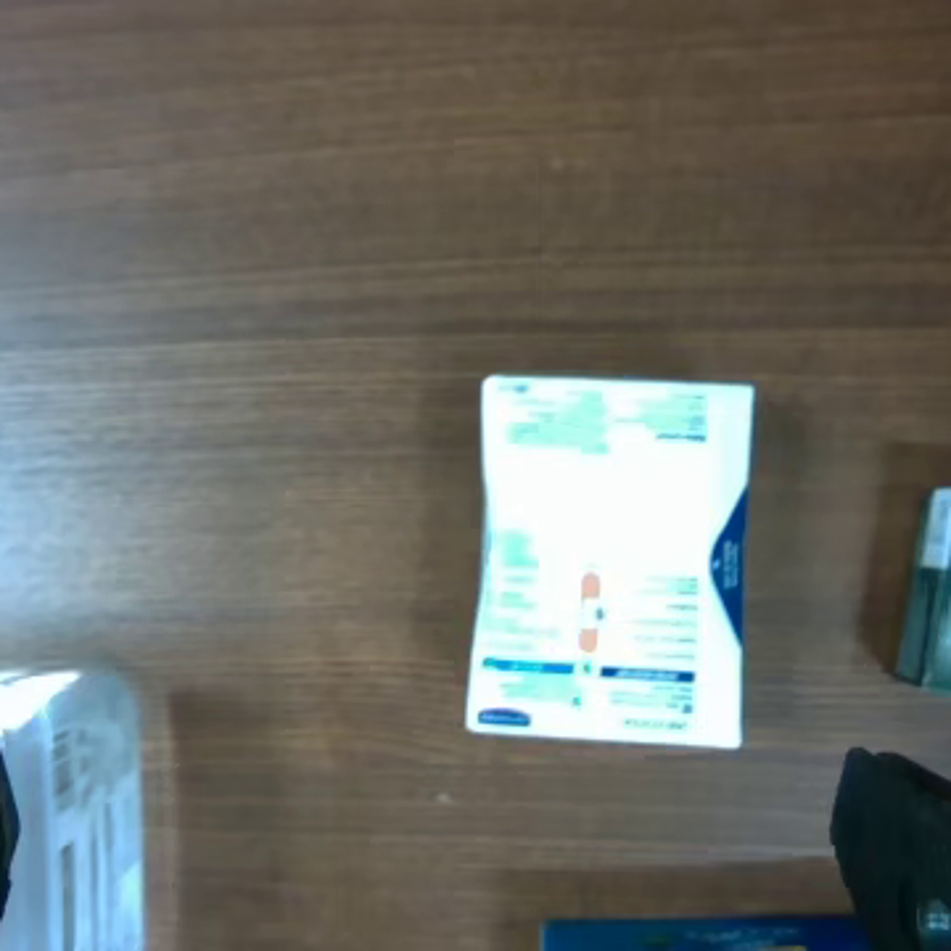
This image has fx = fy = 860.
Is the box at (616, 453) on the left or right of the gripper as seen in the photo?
Right.
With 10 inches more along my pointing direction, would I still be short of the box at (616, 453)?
No.
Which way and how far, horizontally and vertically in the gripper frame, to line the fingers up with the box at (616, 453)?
1.9 inches right, 1.2 inches down.
